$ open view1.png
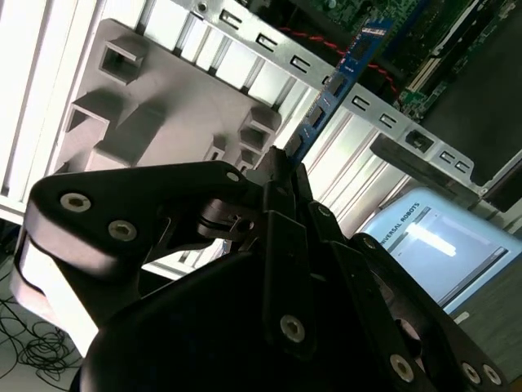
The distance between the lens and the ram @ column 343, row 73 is 149 mm.
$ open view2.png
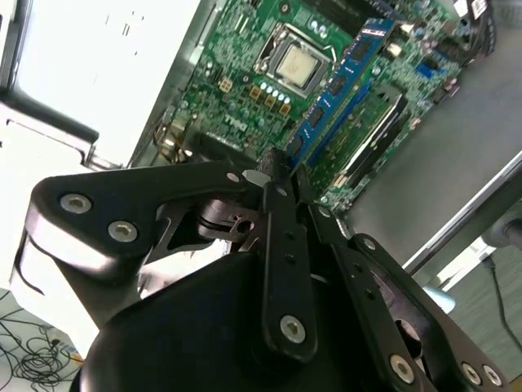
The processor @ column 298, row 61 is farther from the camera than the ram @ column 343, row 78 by 171 mm.
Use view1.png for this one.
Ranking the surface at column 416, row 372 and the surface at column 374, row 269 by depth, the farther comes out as the surface at column 374, row 269.
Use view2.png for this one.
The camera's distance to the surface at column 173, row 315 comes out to 65 mm.
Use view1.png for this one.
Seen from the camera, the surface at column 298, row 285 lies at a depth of 79 mm.
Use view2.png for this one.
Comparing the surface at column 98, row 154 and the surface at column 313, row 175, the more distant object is the surface at column 313, row 175.
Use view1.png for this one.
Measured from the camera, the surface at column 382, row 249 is 124 mm away.
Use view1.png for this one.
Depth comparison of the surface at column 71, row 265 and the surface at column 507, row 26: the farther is the surface at column 507, row 26.
